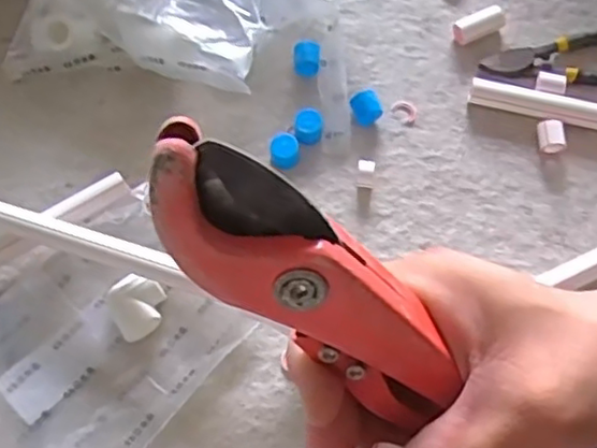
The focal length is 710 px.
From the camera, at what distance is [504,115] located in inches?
23.45

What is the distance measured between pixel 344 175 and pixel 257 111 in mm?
94

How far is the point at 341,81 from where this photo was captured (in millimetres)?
592

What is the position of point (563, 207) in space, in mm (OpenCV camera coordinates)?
(212, -13, 564)

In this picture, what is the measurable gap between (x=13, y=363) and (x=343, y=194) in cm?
27.8

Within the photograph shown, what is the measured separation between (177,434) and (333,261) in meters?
0.337

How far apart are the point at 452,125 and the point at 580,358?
1.260ft

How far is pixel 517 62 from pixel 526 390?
436 millimetres

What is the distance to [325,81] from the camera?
59.2 cm

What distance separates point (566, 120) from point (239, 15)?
0.917 feet

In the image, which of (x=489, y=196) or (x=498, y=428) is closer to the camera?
(x=498, y=428)

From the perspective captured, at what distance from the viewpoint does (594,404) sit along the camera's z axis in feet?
0.753

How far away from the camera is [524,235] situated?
0.556 m

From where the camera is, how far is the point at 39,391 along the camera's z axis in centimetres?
51.0

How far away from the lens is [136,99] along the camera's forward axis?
0.599m

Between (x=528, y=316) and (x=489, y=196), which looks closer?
(x=528, y=316)

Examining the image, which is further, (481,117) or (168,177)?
(481,117)

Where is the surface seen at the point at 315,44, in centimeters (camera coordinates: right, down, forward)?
(1.4, -15.2, 59.9)

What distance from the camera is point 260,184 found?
8.00 inches

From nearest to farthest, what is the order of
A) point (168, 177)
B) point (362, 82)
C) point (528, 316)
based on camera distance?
point (168, 177) → point (528, 316) → point (362, 82)

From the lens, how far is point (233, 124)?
59.1 cm

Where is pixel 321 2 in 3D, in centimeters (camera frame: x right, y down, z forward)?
(1.9, -18.3, 58.6)

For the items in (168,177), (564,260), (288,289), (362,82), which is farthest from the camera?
(362,82)
